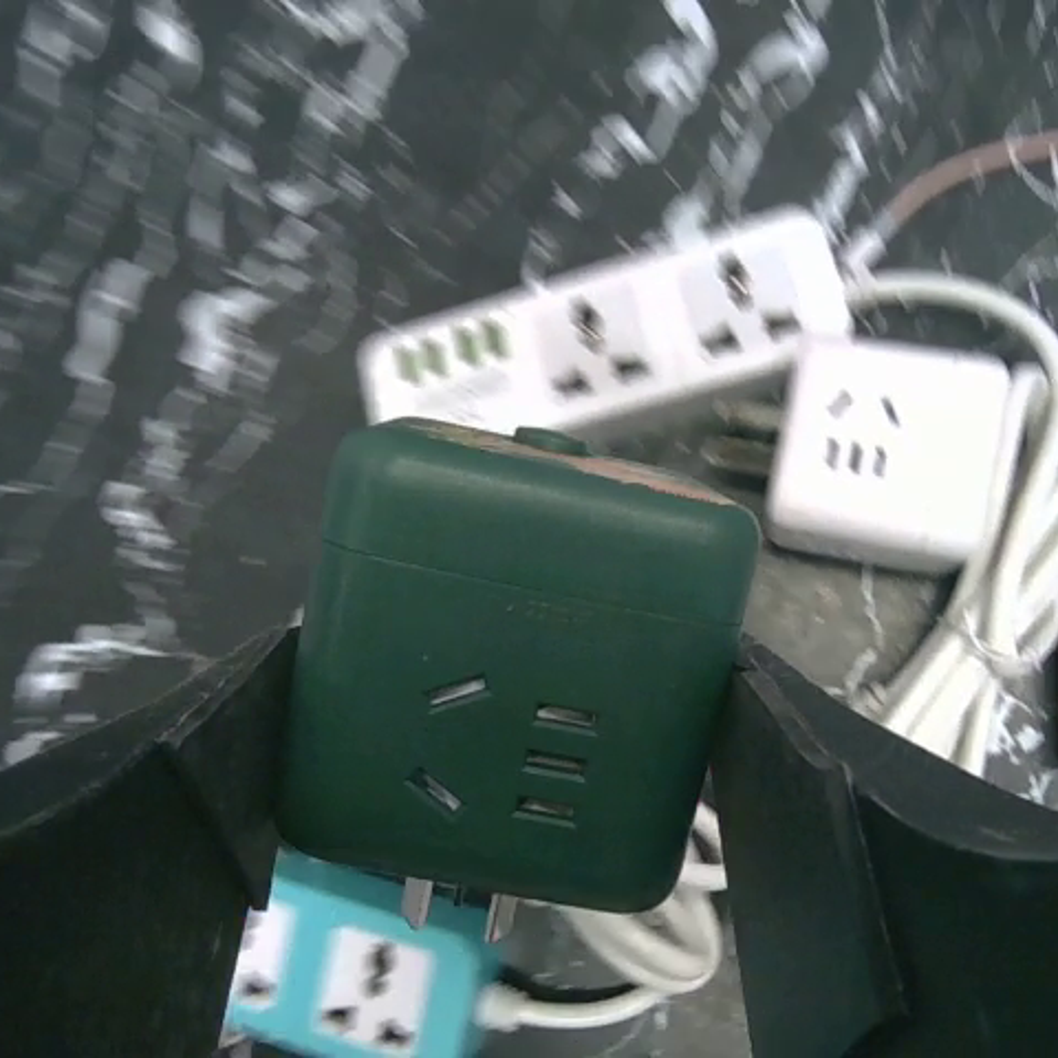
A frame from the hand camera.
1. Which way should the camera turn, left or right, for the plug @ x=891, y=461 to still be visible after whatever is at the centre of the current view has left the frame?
right
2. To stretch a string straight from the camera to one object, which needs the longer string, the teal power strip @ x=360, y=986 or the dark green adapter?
the teal power strip
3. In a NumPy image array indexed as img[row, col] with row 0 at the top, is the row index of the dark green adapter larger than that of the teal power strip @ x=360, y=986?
no
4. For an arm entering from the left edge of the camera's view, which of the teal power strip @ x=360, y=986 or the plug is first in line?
the teal power strip
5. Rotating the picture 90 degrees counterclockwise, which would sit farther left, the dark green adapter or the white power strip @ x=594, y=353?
the white power strip
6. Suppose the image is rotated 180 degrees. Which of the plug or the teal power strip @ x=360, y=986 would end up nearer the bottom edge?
the plug
